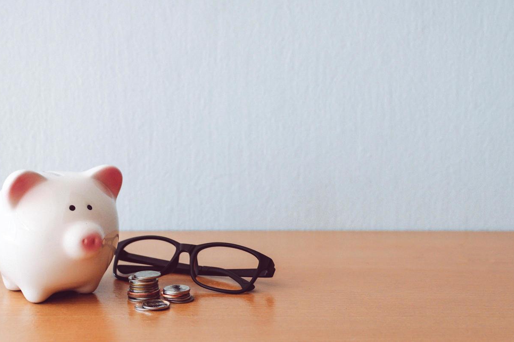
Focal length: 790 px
the piggy bank located at (54,231) span across:
10.5 centimeters
the eyeglasses located at (198,265) estimated length:
14.0 centimeters
breadth of the pig snout located at (83,240):
3.1 centimeters
the eyeglass frame overall length:
13.7 centimeters
depth at the pig snout located at (83,240):
58.1 centimeters
